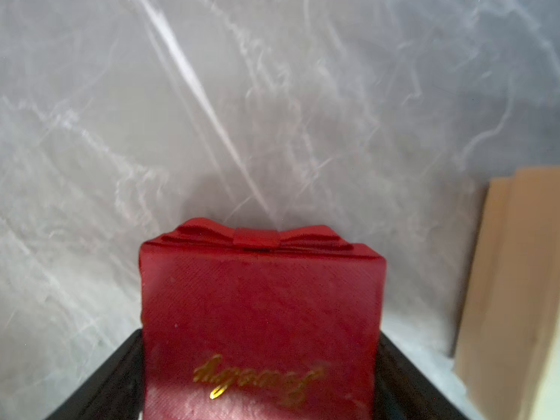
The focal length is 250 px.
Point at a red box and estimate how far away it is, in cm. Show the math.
Pixel: (262, 303)
Endpoints: (142, 323), (379, 323)
Span in the image = 379 - 142 = 237 px
Actual span ≈ 7.9 cm
Distance = focal length · actual span / span in the image = 250 · 7.9 / 237 = 8.3 cm
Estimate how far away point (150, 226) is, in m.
0.122
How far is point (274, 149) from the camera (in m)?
0.116
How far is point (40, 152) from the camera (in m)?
0.123
